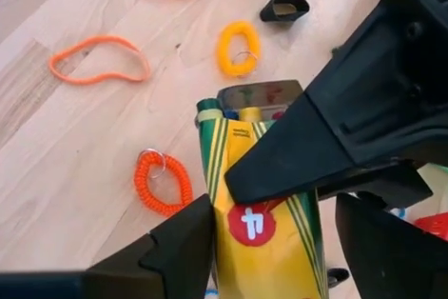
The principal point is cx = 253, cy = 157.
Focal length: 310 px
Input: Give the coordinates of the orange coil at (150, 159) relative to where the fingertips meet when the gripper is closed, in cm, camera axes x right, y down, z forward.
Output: -9.2, -1.5, 14.0
